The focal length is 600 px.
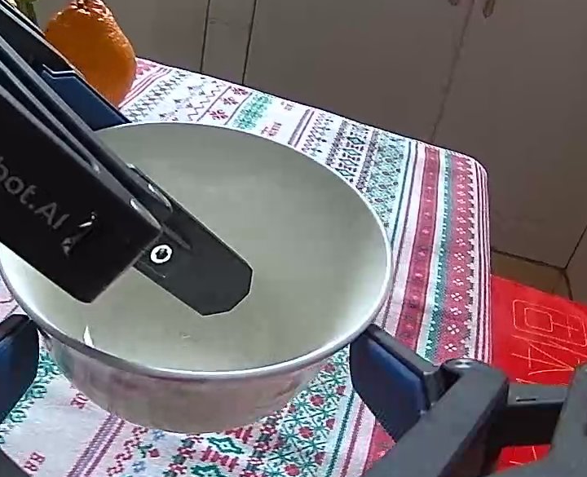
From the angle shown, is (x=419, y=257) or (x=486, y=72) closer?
(x=419, y=257)

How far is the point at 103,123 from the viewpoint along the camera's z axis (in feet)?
0.620

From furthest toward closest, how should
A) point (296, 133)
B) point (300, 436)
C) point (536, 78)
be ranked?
point (536, 78)
point (296, 133)
point (300, 436)

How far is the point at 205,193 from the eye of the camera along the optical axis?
0.193 meters

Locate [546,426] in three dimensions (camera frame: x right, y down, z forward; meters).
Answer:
(0.045, 0.033, 0.097)

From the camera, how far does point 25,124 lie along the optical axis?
78 mm

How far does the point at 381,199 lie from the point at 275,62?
2.355ft

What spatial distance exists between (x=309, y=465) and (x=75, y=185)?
20.7 centimetres

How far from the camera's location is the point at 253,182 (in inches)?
7.55

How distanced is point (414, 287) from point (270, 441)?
0.150 meters

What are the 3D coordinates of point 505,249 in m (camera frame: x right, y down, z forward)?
(0.447, 0.030, 1.227)

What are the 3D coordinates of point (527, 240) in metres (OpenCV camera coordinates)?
(0.490, 0.012, 1.207)

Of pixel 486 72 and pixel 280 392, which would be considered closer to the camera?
pixel 280 392

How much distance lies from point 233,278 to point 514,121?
1.043 m

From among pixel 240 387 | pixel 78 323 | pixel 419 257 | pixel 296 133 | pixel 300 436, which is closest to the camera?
pixel 240 387

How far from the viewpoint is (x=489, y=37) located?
3.257 feet

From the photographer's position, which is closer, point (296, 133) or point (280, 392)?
point (280, 392)

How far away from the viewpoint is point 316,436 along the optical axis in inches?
10.64

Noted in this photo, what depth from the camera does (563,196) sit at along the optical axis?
3.714ft

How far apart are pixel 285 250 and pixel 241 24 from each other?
3.168ft

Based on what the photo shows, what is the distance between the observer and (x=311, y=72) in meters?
1.094

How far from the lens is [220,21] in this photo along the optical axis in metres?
1.068

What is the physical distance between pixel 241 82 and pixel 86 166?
108.6cm
